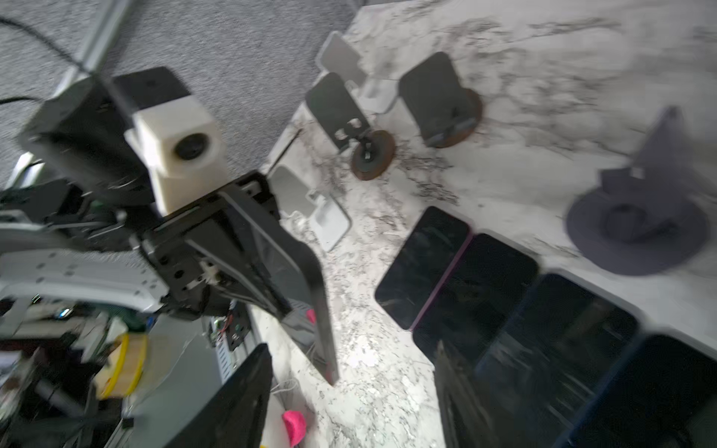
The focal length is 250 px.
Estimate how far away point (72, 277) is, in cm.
36.5
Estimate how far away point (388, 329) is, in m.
0.330
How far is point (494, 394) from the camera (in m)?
0.235
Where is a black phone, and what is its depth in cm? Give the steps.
Location: (437, 241)
Endpoints: (389, 315), (453, 216)
Size in the image = sqrt((453 - 389)^2 + (315 - 216)^2) = 118 px
Physical size: about 14.4 cm
Distance from the camera = focal length * physical size / size in the image = 250 * 14.4 / 118 = 30.5 cm
